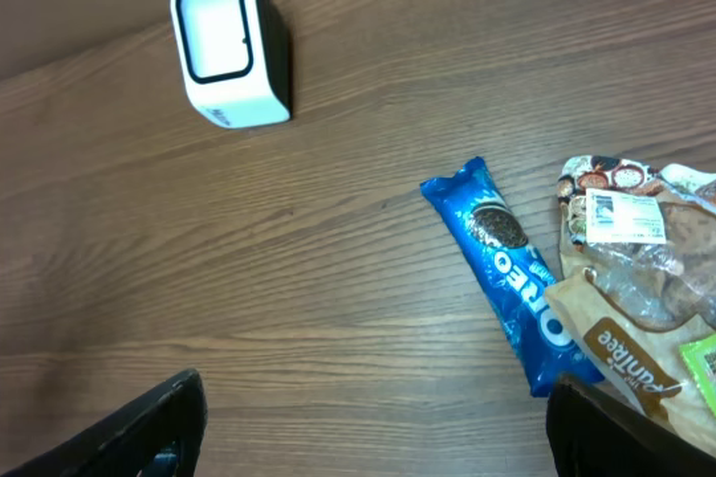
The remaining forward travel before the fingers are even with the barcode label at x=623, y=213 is 20.9 cm.
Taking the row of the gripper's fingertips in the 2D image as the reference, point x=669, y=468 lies below it.
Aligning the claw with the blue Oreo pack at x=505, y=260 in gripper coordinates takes 10.1 cm to the right and 8.5 cm down.
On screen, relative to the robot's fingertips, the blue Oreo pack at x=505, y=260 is higher.
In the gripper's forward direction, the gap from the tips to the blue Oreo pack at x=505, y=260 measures 22.6 cm.
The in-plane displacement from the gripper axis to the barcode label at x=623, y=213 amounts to 17.4 cm to the right and 3.9 cm down.
